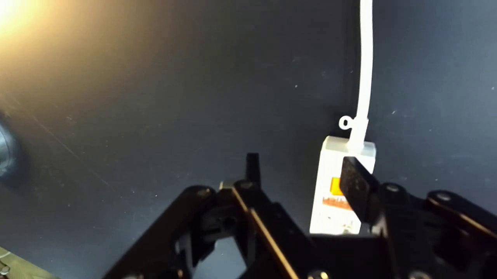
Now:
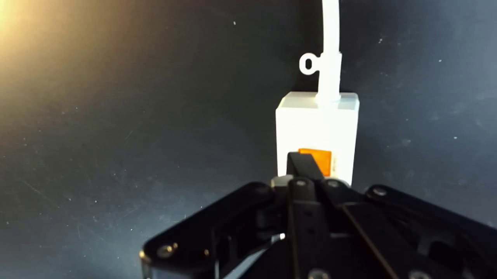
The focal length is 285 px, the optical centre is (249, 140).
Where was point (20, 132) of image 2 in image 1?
[105, 136]
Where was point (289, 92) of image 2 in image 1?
[328, 136]
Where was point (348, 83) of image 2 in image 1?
[369, 135]
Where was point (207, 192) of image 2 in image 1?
hidden
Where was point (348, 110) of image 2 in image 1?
[368, 157]
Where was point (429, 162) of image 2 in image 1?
[418, 193]
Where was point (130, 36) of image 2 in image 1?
[217, 83]
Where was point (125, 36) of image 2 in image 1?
[213, 82]
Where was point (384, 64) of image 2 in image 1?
[394, 127]
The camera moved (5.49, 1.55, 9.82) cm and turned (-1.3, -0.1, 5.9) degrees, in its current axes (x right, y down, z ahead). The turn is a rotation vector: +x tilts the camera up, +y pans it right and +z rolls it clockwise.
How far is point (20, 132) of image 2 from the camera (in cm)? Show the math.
In image 1: (105, 136)
Lens distortion: small
Without the rotation = (105, 136) rotated by (1.3, 0.1, -5.9) degrees = (106, 144)
Shift in x = 106 − 20 = 86 px
Pixels from centre = 106 − 249 = -143 px
Depth = (focal length × move right − pixels from centre × move ahead) ÷ shift = (285 × 5.49 − (-143) × 9.82) ÷ 86 = (1564.65 − (-1404.26)) ÷ 86 = 2968.91 ÷ 86 = 34.5 cm
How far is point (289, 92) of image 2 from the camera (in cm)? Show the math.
In image 1: (328, 136)
Lens distortion: small
Without the rotation = (328, 136) rotated by (1.3, 0.1, -5.9) degrees = (327, 121)
Shift in x = 327 − 289 = 38 px
Pixels from centre = 327 − 249 = 78 px
Depth = (focal length × move right − pixels from centre × move ahead) ÷ shift = (285 × 5.49 − 78 × 9.82) ÷ 38 = (1564.65 − 765.96) ÷ 38 = 798.69 ÷ 38 = 21.0 cm
